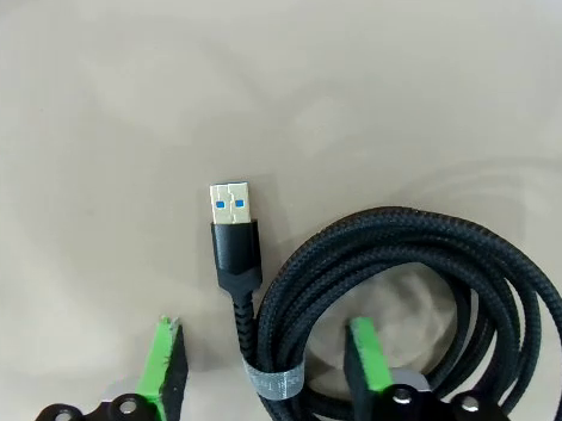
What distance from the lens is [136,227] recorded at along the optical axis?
5.31 inches

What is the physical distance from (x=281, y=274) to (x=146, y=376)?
48mm

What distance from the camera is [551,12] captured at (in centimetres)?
12.7

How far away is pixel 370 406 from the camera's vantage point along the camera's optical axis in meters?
0.102

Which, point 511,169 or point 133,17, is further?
point 511,169

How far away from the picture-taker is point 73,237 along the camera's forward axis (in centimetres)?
13.4

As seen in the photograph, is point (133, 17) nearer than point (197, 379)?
Yes

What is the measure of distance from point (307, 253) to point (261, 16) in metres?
0.071

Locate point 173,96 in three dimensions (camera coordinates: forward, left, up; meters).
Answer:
(0.125, 0.032, 0.035)

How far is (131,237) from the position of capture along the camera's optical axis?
0.445 feet

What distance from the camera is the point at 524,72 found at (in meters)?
0.133

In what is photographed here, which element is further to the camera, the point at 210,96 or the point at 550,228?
the point at 550,228

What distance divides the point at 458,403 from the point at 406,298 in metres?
0.057

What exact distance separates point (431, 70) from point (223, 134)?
70mm

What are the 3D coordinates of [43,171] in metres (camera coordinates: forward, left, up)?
(0.126, 0.077, 0.014)

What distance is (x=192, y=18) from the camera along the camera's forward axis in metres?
0.119

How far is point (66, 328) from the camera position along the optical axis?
0.467 ft

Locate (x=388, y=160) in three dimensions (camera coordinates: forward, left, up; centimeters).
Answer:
(13.7, -3.5, 1.6)

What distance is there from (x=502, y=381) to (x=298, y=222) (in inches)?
3.73

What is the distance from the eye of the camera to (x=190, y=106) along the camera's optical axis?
12.6 cm

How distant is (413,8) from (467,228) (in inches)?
2.78
